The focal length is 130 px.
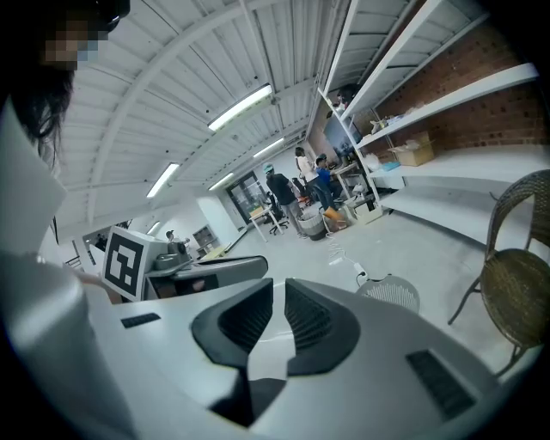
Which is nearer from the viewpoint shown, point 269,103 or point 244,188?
point 269,103

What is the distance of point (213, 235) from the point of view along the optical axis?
442.6cm

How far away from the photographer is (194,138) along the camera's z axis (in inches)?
87.54

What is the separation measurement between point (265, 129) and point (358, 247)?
4.149 meters

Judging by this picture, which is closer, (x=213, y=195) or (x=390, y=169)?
(x=390, y=169)

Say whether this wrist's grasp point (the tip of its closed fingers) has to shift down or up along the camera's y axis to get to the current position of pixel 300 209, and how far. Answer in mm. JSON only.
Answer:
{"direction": "up", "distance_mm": 185}

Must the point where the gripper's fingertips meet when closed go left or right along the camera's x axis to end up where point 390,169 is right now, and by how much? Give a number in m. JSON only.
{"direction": "right", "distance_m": 1.282}

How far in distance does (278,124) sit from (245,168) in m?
2.182

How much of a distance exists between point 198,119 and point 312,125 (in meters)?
3.771

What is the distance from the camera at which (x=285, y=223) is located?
3.967 meters

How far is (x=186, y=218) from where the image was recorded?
4208mm

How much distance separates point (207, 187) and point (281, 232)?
374.1cm

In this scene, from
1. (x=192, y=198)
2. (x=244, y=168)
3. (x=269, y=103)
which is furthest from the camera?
(x=244, y=168)

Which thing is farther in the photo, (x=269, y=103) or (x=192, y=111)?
(x=269, y=103)

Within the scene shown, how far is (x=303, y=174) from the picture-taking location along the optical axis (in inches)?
99.91

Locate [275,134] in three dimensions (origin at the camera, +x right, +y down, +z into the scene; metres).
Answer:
(-0.073, -3.053, 4.222)

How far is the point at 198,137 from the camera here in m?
2.242

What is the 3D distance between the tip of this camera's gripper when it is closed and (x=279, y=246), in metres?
2.564

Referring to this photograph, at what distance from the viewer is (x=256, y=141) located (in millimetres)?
4091

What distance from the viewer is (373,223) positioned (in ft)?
4.989

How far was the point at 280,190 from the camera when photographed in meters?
2.137

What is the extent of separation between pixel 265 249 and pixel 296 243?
2.857 ft

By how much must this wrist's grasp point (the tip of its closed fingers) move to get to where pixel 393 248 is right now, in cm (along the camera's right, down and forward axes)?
(113.4, 26.2, 85.1)

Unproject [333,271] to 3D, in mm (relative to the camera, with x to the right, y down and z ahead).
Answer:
(581, 581, 1198)

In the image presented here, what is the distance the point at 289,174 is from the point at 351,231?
4232 mm

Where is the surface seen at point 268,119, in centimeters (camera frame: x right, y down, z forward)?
(-25.1, -277.7, 307.4)

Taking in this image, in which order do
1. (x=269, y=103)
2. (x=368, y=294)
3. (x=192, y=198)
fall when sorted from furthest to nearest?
(x=192, y=198) → (x=269, y=103) → (x=368, y=294)
